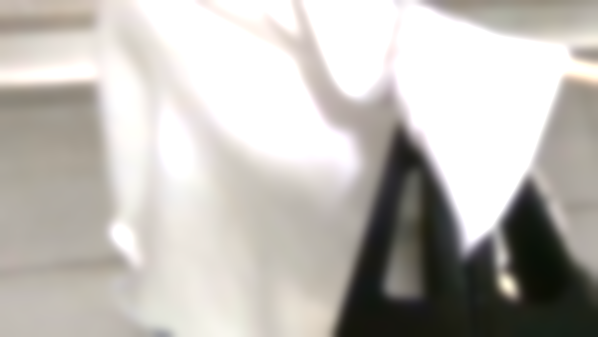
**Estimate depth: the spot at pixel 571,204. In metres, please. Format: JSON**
{"answer_m": 0.908}

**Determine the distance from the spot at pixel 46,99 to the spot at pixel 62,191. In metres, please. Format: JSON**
{"answer_m": 0.140}

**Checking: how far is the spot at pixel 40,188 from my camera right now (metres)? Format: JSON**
{"answer_m": 0.953}

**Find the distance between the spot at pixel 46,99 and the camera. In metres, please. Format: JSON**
{"answer_m": 0.963}

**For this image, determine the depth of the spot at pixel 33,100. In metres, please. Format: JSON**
{"answer_m": 0.967}

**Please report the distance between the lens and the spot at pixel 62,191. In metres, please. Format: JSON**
{"answer_m": 0.950}

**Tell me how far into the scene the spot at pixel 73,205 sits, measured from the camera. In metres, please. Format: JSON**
{"answer_m": 0.944}

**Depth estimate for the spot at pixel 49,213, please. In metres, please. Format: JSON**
{"answer_m": 0.941}

